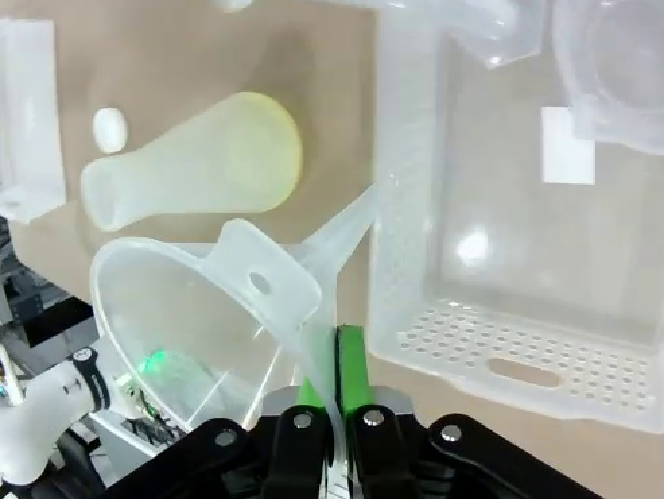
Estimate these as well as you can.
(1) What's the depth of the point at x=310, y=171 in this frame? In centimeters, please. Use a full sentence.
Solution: The range from the camera to the point at x=310, y=171 is 40.4 centimeters.
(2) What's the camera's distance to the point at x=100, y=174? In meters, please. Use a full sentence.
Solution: The distance from the camera to the point at x=100, y=174 is 0.287 meters.
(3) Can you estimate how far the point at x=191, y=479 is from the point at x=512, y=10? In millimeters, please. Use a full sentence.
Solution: The straight-line distance between the point at x=512, y=10 and the point at x=191, y=479 is 309 millimeters.
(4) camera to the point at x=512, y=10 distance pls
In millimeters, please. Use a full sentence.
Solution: The point at x=512, y=10 is at a depth of 274 millimeters.
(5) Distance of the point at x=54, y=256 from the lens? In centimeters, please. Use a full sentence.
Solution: Measured from the camera, the point at x=54, y=256 is 72.9 centimeters away.
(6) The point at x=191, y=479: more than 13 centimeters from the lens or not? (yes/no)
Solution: no
